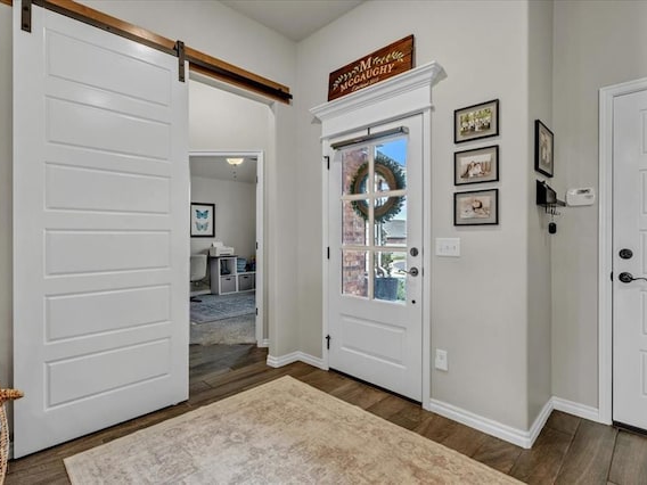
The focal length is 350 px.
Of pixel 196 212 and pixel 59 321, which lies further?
pixel 196 212

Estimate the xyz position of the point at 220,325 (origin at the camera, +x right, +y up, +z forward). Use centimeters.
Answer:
(-139, -112, 480)

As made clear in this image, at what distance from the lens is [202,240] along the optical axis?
24.9 feet

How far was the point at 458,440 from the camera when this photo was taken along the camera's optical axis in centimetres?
199

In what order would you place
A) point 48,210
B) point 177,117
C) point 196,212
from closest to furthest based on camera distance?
point 48,210 → point 177,117 → point 196,212

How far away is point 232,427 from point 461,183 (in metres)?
2.08

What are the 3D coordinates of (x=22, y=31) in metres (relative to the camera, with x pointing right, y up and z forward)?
(-1.63, 1.15, 1.96)

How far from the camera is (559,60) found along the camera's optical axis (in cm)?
227

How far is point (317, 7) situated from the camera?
2862mm

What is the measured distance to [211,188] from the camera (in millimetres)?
7773

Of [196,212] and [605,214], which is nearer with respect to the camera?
[605,214]

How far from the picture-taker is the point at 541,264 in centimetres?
214

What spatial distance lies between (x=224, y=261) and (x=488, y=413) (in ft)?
20.7

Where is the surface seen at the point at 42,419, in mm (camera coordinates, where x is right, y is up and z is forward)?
(-1567, -992, 2017)

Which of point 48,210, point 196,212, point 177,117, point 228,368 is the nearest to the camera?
point 48,210

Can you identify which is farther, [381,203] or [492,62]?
[381,203]

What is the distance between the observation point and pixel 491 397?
2056 millimetres

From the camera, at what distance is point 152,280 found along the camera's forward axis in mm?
2405

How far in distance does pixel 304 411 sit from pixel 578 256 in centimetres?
209

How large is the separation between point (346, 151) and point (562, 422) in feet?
8.05

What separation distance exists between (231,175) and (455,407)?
661 centimetres

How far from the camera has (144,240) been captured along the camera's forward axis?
2.36 m

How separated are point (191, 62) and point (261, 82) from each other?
24.3 inches
